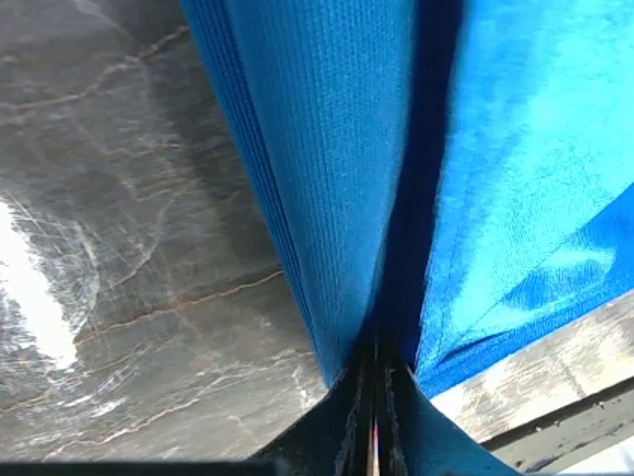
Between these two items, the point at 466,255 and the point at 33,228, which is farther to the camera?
the point at 466,255

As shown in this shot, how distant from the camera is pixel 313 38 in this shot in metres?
0.078

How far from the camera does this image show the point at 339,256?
0.354 ft

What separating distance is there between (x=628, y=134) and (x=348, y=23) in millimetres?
75

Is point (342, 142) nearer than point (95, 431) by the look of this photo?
Yes

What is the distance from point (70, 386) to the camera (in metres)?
0.113

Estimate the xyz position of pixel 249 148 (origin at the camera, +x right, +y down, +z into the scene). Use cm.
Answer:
(-0.9, -1.3, 8.8)

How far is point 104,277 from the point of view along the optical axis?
97mm

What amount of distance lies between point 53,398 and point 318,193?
2.54 inches

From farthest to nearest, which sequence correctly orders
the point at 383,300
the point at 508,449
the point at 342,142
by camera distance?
the point at 508,449
the point at 383,300
the point at 342,142

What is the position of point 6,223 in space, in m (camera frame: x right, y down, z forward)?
(-0.041, -0.002, 0.083)

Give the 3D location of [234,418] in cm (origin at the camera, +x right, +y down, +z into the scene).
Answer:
(-2.1, 4.5, 14.7)

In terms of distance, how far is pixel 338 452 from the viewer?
8.2cm

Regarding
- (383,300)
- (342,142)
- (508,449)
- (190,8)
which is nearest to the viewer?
(190,8)

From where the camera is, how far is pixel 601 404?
0.305 m

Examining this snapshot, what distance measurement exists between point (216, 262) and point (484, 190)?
2.10 inches

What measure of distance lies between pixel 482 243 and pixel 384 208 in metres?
0.033

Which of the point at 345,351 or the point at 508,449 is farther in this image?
the point at 508,449

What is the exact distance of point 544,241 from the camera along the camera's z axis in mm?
137

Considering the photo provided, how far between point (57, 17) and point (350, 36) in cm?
3.4

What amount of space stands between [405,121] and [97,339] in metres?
0.065

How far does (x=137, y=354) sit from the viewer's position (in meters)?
0.114

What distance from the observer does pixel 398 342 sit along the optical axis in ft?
0.455
